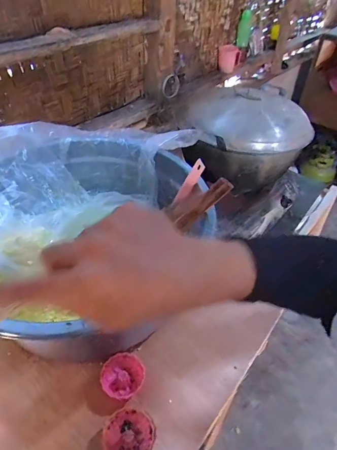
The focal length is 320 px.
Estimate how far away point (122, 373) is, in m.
0.46
